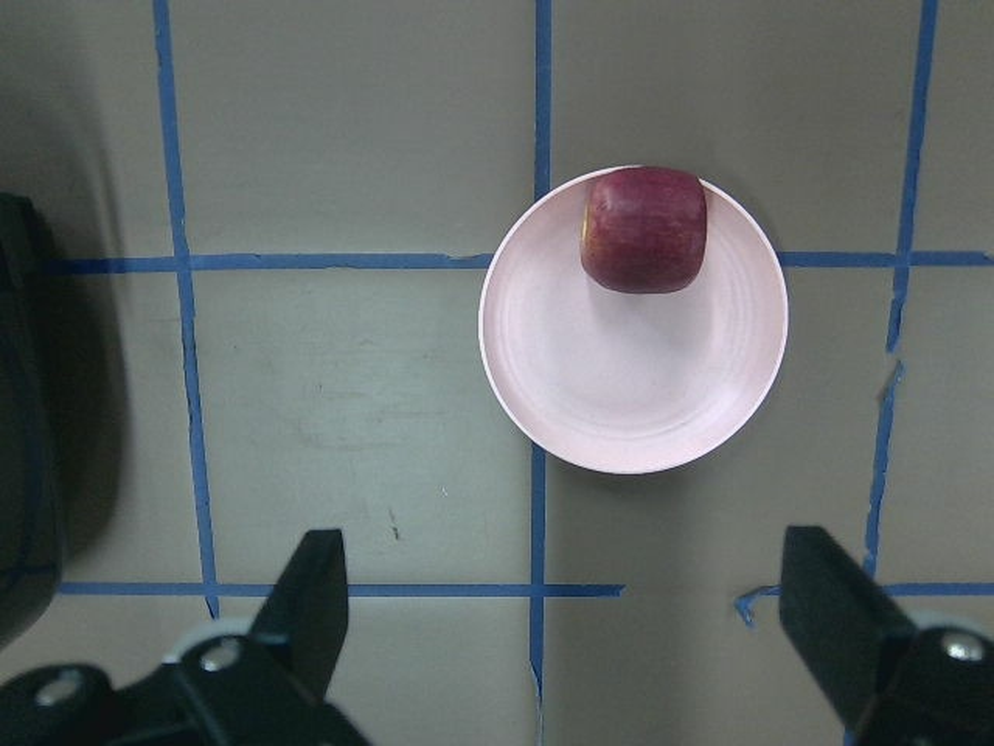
How much space is there between your fingertips and the apple @ (643, 240), in centimetres? Roughly is fine. Answer in JSON.
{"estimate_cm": 27}
